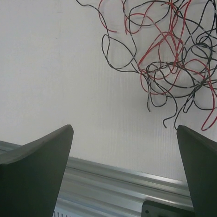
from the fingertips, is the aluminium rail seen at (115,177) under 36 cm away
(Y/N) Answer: Y.
